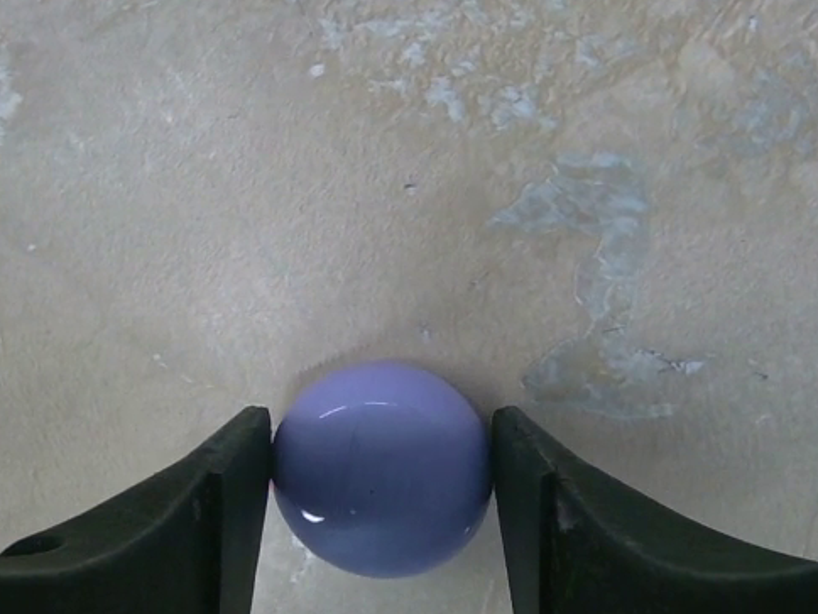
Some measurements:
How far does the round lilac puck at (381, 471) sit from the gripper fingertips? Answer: The fingertips are 0.016 metres from the round lilac puck at (381, 471).
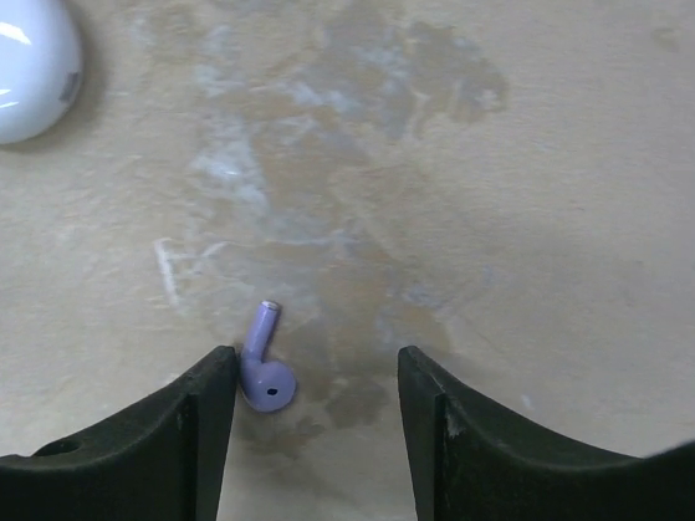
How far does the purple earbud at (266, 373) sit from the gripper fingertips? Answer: The fingertips are 0.017 metres from the purple earbud at (266, 373).
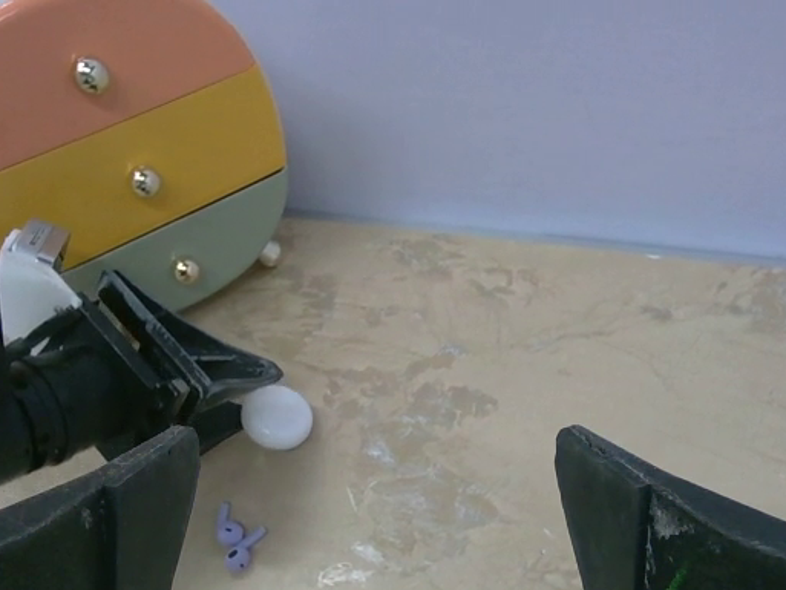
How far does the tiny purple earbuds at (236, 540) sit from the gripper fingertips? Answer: The fingertips are 0.259 metres from the tiny purple earbuds at (236, 540).
